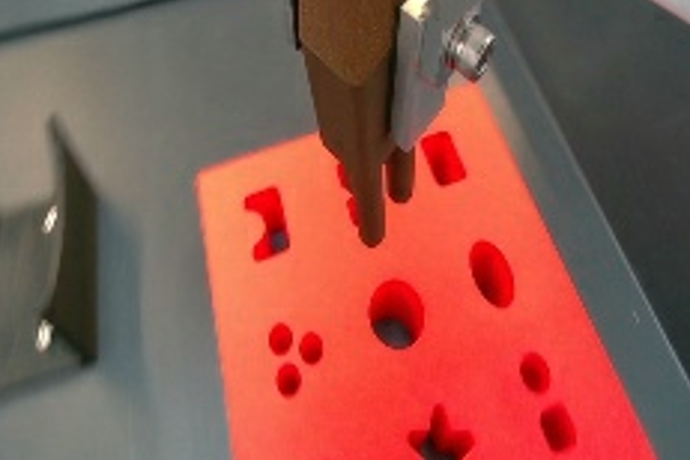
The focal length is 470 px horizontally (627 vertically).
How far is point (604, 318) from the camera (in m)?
0.344
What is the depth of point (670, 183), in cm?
31.8
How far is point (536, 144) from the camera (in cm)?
41.4
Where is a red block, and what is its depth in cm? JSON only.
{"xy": [464, 339], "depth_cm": 28.9}
